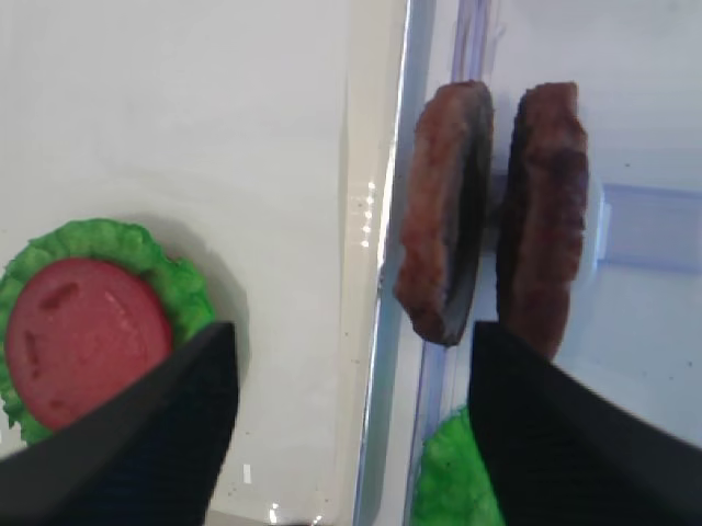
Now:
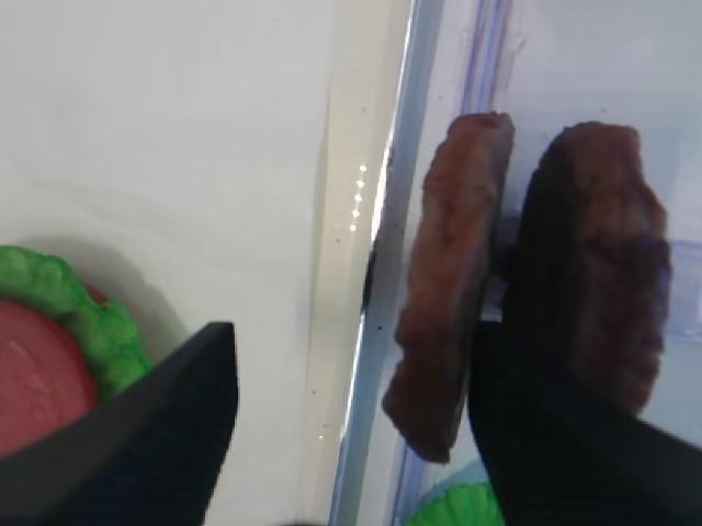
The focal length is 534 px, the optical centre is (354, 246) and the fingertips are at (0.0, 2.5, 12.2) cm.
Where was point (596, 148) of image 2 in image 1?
[541, 96]
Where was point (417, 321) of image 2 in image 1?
[413, 223]
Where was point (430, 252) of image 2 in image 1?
[420, 173]
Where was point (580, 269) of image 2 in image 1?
[525, 177]
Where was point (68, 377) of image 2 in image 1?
[150, 321]
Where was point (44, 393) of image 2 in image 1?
[132, 335]
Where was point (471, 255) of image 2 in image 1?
[449, 171]
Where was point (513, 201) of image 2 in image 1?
[502, 162]
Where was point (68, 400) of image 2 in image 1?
[150, 340]
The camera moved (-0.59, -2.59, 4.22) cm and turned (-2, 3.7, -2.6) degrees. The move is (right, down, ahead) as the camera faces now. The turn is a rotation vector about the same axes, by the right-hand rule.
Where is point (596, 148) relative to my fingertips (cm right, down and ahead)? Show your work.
Same point in image 1: (541, 96)
Lens distortion: small
Corrected for the turn = (541, 96) rotated by (2, -3.7, 2.6) degrees = (512, 87)
Disparity in x = 512 - 596 = -84 px
Pixels from centre = 512 - 354 = 158 px
Depth = (focal length * move right - pixels from centre * move ahead) / disparity = (534 * (-0.59) - 158 * 4.22) / (-84) = (-315.06 - 666.76) / (-84) = -981.82 / (-84) = 11.7 cm
Right of the camera = (x - centre x) * depth / focal length = (596 - 354) * 11.7 / 534 = 5.3 cm
Down from the camera = (y - centre y) * depth / focal length = (148 - 246) * 11.7 / 534 = -2.1 cm
Offset = (right, down, depth) - fingertips = (5.3, -2.1, 11.7) - (0.0, 2.5, 12.2) = (5.3, -4.6, -0.5) cm
Between the fingers? no
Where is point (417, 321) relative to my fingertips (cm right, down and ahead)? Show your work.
Same point in image 1: (413, 223)
Lens distortion: small
Corrected for the turn = (413, 223) rotated by (2, -3.7, 2.6) degrees = (380, 206)
Disparity in y = 206 - 321 = -115 px
Pixels from centre = 206 - 246 = -40 px
Depth = (focal length * move down - pixels from centre * move ahead) / disparity = (534 * (-2.59) - (-40) * 4.22) / (-115) = (-1383.06 - (-168.8)) / (-115) = -1214.26 / (-115) = 10.6 cm
Right of the camera = (x - centre x) * depth / focal length = (417 - 354) * 10.6 / 534 = 1.3 cm
Down from the camera = (y - centre y) * depth / focal length = (321 - 246) * 10.6 / 534 = 1.5 cm
Offset = (right, down, depth) - fingertips = (1.3, 1.5, 10.6) - (0.0, 2.5, 12.2) = (1.3, -1.0, -1.6) cm
Between the fingers? maybe
